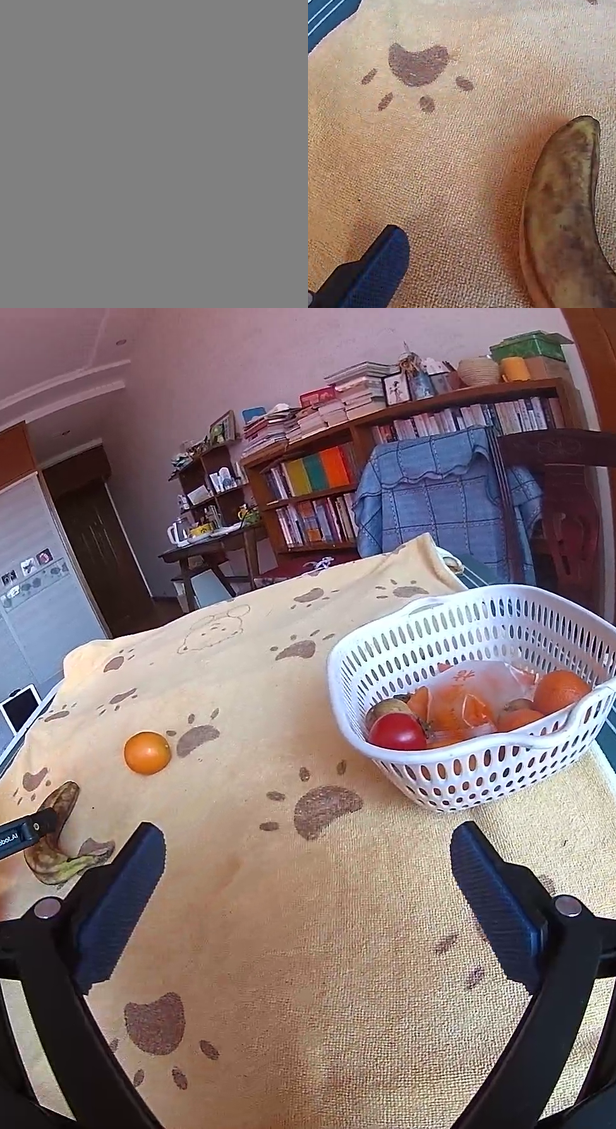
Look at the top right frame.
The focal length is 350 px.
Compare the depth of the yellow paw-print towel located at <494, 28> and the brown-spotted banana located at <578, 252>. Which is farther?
the yellow paw-print towel

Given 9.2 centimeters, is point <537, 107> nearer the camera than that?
no

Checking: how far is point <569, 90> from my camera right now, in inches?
approximately 7.4 inches

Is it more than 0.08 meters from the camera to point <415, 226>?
yes

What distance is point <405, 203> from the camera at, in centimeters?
approximately 15.6 centimeters

